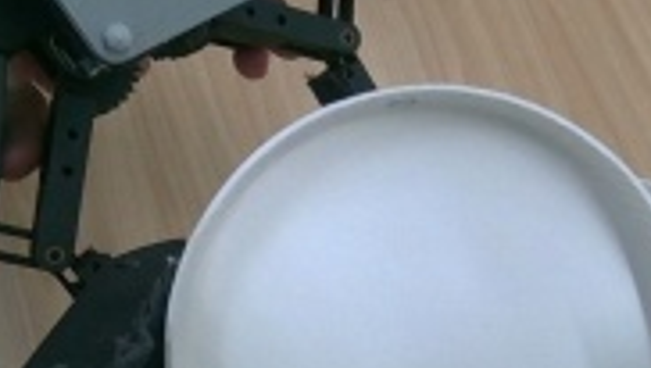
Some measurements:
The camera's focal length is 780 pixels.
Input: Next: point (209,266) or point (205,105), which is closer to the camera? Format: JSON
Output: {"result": "point (209,266)"}
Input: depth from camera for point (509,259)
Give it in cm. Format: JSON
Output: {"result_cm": 8.4}
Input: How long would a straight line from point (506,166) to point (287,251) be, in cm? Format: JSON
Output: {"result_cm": 2.6}
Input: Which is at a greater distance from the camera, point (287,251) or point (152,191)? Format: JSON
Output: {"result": "point (152,191)"}
